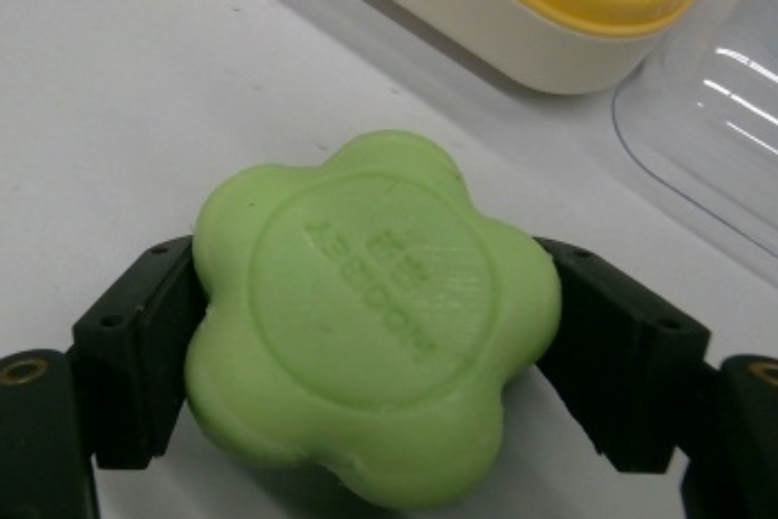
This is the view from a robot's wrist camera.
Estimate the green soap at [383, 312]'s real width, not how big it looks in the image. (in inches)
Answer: 2.0 inches
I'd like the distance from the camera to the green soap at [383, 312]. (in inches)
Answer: 2.5 inches
